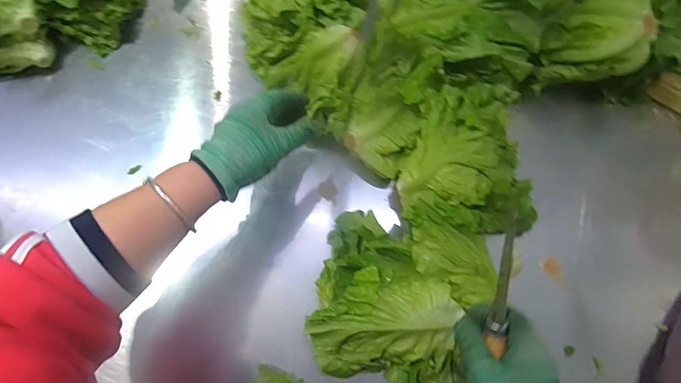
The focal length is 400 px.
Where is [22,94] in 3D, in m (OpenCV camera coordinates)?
(-0.445, -0.135, 0.541)

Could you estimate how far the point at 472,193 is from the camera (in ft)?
1.466

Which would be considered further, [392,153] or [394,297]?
[392,153]

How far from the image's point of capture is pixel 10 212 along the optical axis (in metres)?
0.492

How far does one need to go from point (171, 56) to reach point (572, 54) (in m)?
0.526

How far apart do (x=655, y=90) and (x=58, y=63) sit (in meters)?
0.832

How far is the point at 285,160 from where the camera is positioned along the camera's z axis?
612 mm

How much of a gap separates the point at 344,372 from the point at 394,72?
0.343 meters

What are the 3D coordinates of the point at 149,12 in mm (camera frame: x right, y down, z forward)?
(-283, -265, 581)

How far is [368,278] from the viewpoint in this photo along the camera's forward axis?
16.73 inches

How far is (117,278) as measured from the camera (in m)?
0.303

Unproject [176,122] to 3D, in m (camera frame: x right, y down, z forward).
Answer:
(-0.226, -0.094, 0.541)

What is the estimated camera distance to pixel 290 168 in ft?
2.019

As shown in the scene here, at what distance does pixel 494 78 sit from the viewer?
0.502 metres

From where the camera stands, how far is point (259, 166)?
35.4 cm

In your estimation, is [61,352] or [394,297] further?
[394,297]

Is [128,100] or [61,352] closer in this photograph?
[61,352]

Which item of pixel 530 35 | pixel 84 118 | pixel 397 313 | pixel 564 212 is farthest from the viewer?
pixel 564 212

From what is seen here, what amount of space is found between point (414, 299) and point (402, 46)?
0.280 m

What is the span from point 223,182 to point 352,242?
18.6cm

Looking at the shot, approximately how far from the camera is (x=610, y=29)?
47.9cm

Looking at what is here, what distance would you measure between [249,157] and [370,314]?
207mm

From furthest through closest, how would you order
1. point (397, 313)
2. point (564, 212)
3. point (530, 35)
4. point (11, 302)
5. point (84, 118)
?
1. point (564, 212)
2. point (84, 118)
3. point (530, 35)
4. point (397, 313)
5. point (11, 302)
